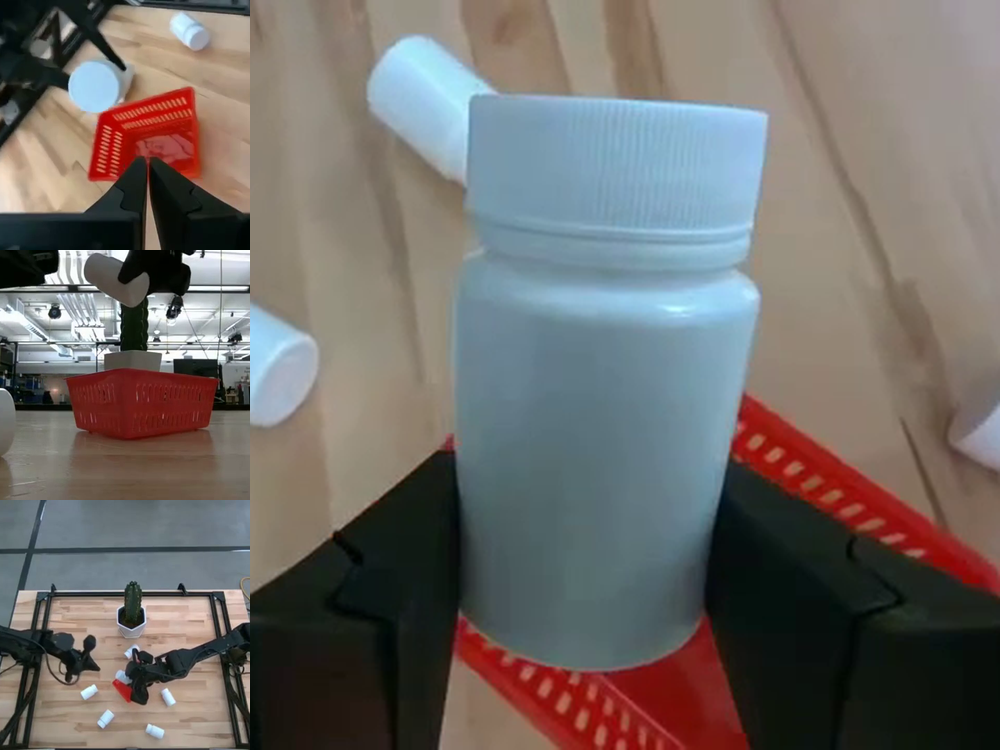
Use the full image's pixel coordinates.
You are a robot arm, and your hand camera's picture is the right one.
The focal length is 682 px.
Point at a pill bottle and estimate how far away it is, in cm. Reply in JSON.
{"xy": [607, 376], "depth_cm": 7.4}
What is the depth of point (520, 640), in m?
0.087
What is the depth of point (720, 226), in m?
0.073
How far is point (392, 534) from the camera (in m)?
0.075
